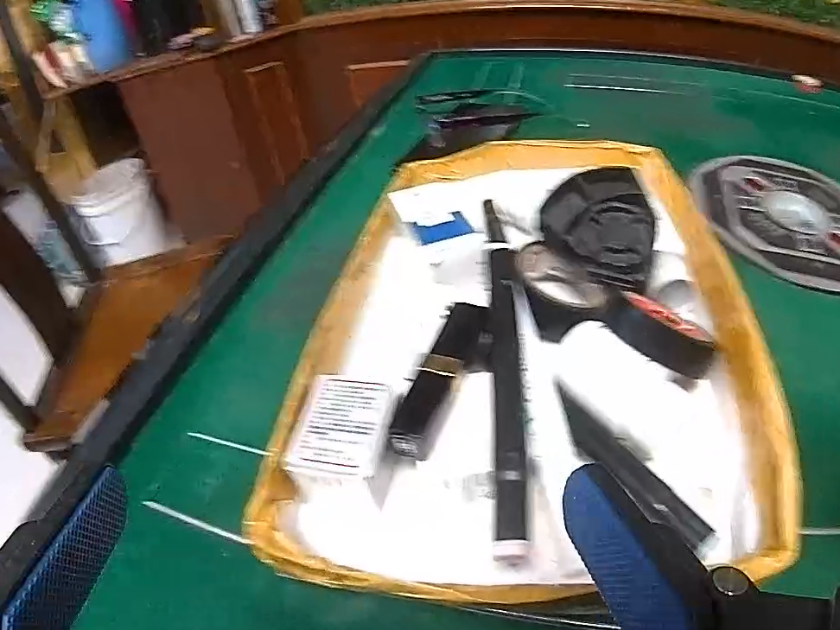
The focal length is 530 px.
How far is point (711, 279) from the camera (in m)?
0.213
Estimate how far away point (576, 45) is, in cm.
112.3
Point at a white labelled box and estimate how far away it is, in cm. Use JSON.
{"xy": [340, 426], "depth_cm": 19.7}
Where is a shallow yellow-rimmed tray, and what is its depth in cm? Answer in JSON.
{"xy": [751, 321], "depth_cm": 17.1}
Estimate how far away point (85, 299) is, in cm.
89.0
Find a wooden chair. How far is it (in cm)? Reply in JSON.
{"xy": [4, 251], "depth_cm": 66.6}
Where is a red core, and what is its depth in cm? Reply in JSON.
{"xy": [664, 324], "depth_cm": 18.7}
